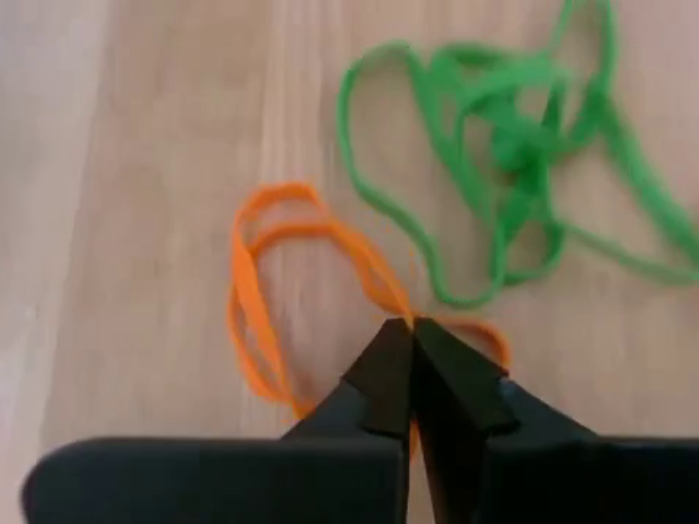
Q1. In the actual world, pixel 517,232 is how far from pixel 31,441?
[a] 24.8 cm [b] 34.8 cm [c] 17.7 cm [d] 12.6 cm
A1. d

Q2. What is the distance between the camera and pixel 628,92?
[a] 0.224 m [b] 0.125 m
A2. b

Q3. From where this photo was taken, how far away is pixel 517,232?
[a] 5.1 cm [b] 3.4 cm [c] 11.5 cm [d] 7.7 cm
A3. c

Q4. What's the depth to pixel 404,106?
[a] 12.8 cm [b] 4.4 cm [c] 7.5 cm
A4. a

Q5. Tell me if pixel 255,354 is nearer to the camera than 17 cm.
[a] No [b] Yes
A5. b

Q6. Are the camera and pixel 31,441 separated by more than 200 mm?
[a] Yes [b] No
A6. b

